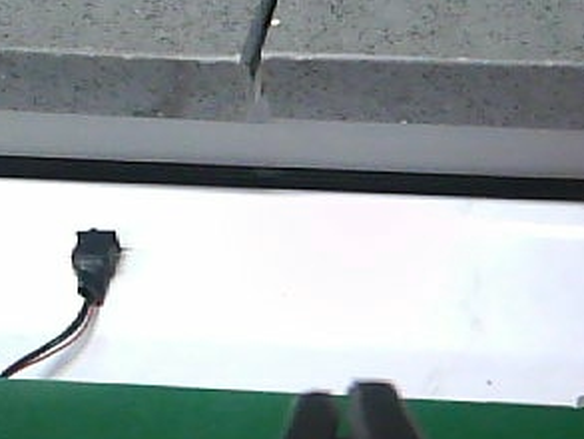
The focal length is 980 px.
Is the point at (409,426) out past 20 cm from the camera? No.
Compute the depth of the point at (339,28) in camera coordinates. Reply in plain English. The point at (339,28) appears at a camera distance of 47.7 cm.
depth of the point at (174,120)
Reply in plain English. The point at (174,120) appears at a camera distance of 51.6 cm.
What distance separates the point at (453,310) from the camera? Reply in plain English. The z-distance from the camera to the point at (453,310) is 47.1 cm.
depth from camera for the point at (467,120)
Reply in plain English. The point at (467,120) sits 47.5 cm from the camera.
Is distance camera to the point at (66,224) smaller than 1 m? Yes.
